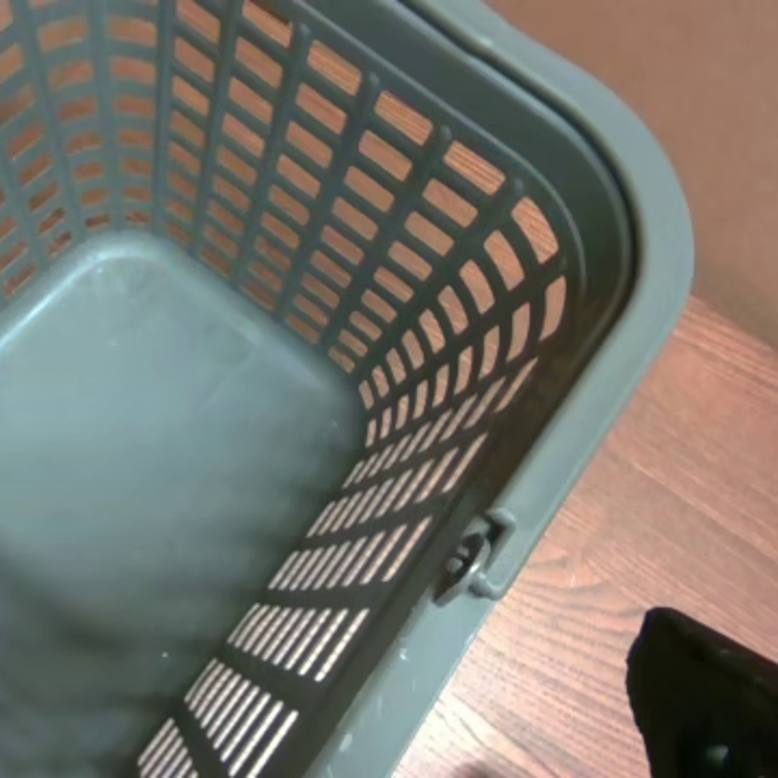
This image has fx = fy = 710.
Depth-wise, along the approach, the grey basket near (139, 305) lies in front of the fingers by 14.6 in.
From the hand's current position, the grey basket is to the left.
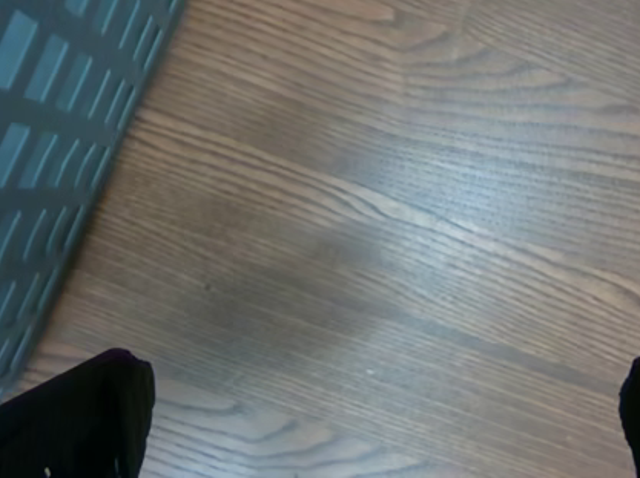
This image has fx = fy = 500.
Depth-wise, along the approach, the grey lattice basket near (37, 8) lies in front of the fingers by 4.3 in.
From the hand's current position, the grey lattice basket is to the left.
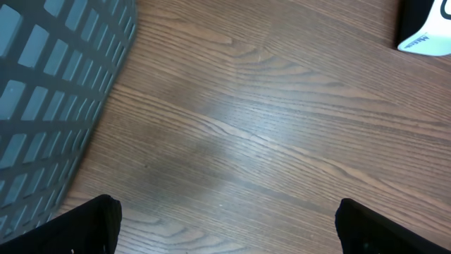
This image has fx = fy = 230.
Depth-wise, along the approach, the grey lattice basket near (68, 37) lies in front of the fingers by 4.3 in.
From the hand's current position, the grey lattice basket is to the left.
